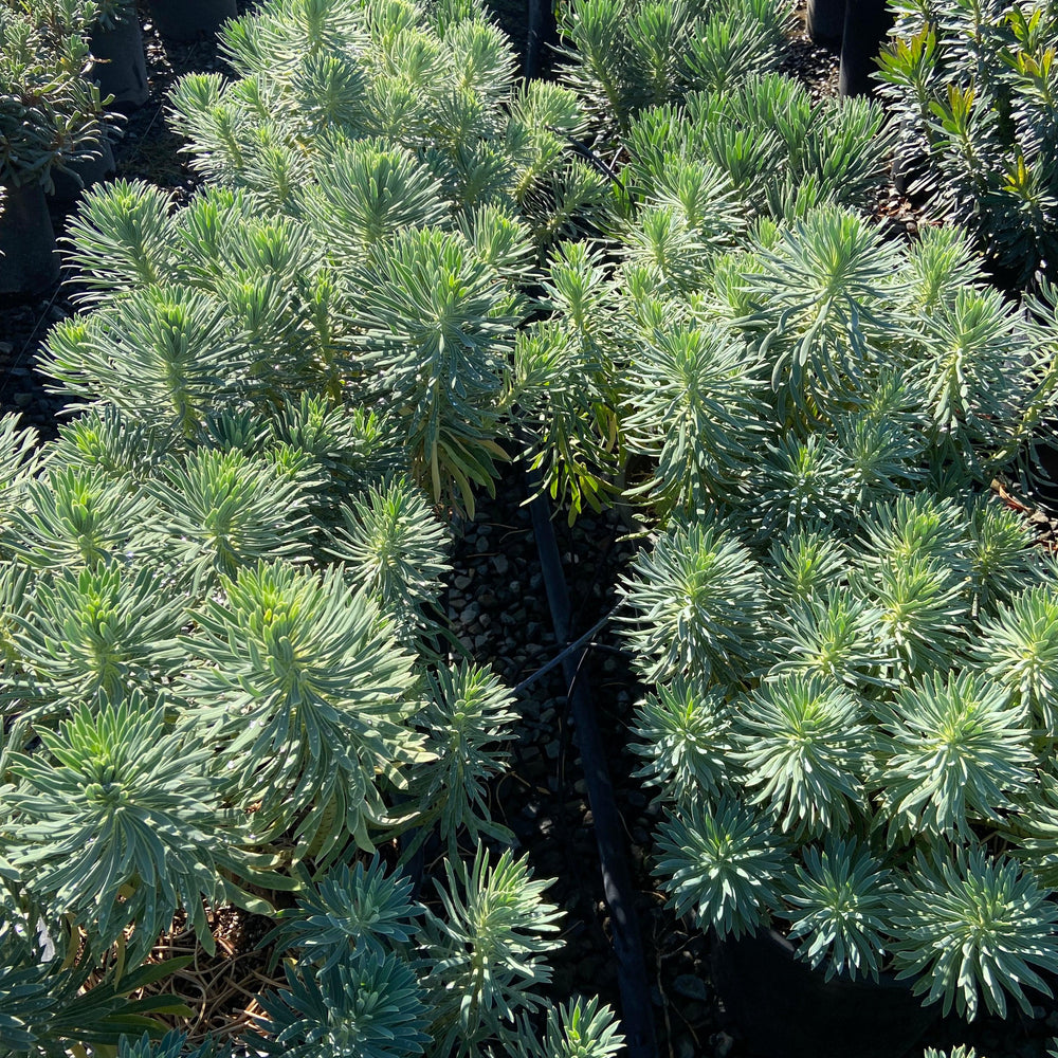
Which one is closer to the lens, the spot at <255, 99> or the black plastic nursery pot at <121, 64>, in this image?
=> spot at <255, 99>
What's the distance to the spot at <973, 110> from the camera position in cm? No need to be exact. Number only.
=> 252
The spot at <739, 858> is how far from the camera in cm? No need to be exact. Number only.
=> 175
